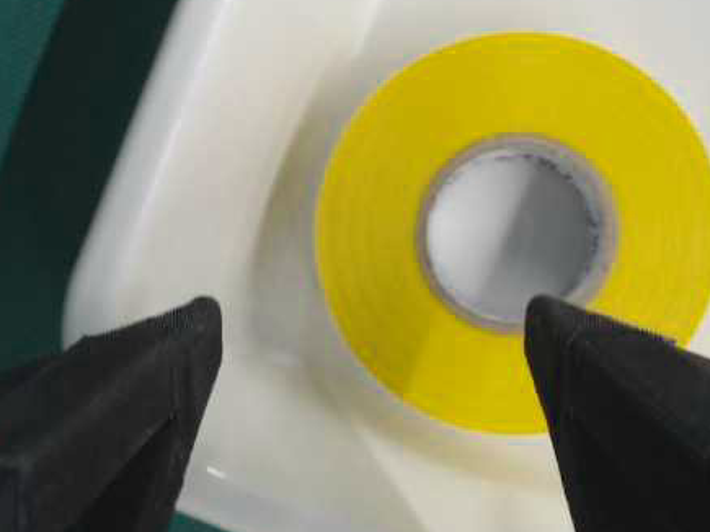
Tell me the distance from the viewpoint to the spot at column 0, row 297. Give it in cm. 21.4 centimeters
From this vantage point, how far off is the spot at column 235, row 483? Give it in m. 0.182 meters
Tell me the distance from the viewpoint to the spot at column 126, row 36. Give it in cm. 21.2 centimeters
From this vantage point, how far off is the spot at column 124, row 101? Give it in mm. 212 millimeters
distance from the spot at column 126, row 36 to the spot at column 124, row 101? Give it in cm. 1.3 centimeters
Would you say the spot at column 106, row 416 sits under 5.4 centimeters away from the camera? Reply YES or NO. NO
